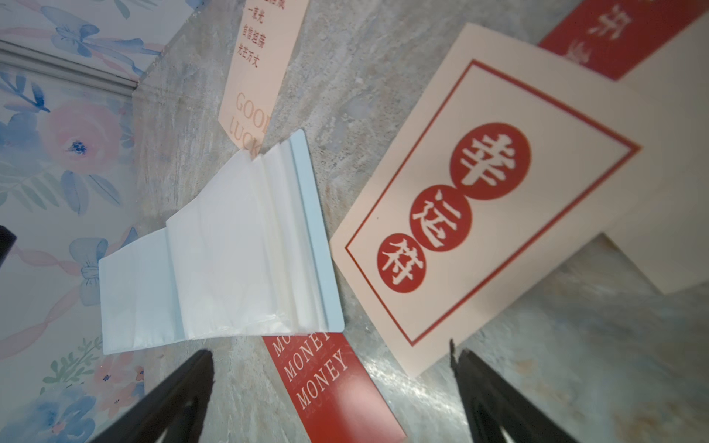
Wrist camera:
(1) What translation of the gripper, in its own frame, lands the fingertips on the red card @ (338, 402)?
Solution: In the end effector's own frame, reaching the red card @ (338, 402) takes a move of 0.1 centimeters left, 10.4 centimeters down and 4.5 centimeters forward.
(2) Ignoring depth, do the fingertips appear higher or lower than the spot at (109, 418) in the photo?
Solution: In the photo, the fingertips appear higher than the spot at (109, 418).
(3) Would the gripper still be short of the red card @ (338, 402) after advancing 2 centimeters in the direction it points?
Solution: yes
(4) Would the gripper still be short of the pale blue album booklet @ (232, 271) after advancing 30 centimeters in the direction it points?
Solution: no
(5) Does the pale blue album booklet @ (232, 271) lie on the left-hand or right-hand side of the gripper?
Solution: The pale blue album booklet @ (232, 271) is positioned to the gripper's left.
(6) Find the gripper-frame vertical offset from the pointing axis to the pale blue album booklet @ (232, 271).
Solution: The TCP, moving up or down in the gripper's frame to center on the pale blue album booklet @ (232, 271), needs to go 7.2 centimeters down.
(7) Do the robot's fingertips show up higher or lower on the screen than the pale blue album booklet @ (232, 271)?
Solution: The robot's fingertips are lower in the image.
